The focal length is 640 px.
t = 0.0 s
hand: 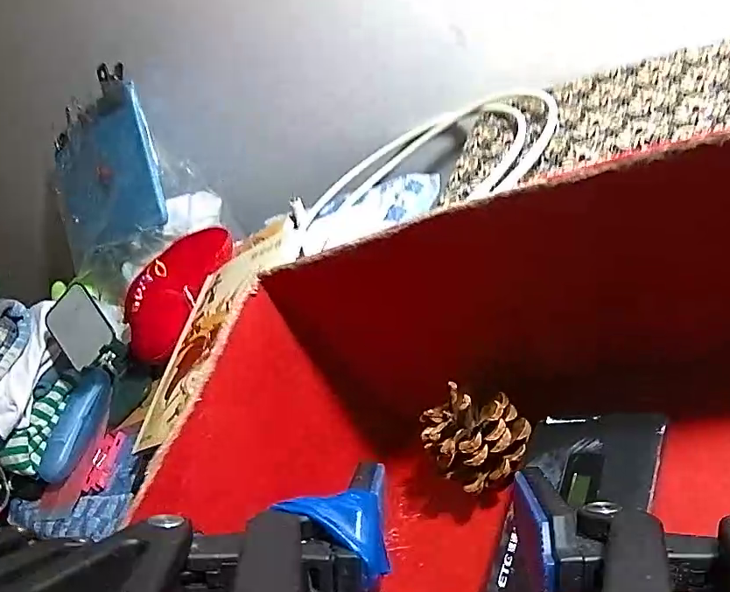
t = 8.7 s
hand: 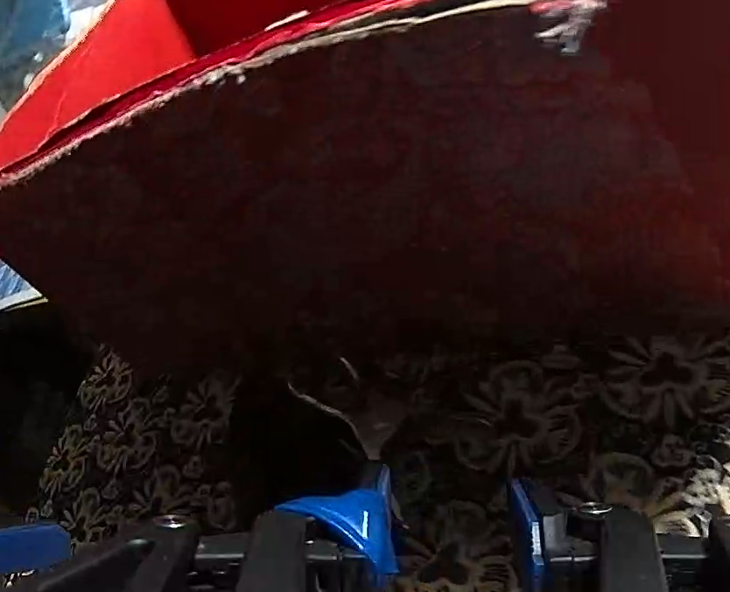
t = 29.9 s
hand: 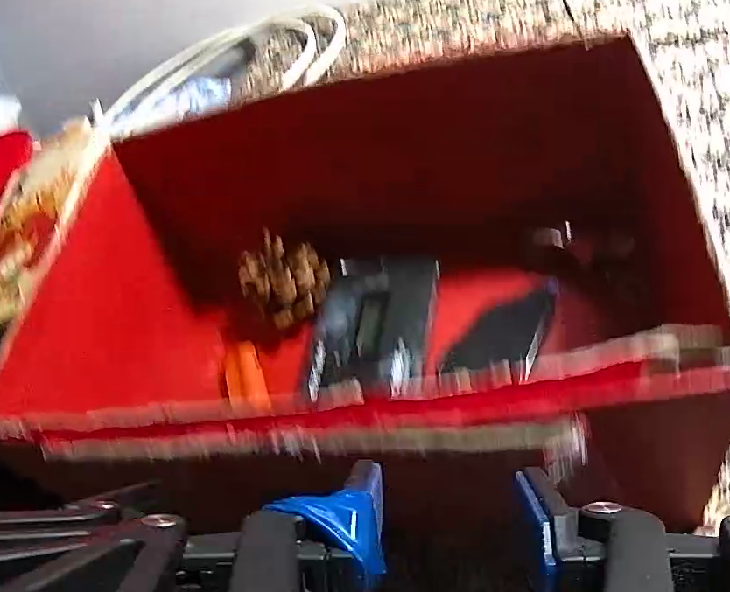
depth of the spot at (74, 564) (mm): 75
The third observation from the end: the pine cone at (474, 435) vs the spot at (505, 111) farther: spot at (505, 111)
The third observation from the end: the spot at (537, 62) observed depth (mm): 569
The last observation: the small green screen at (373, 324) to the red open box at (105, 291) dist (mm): 146
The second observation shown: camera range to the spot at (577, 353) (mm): 196
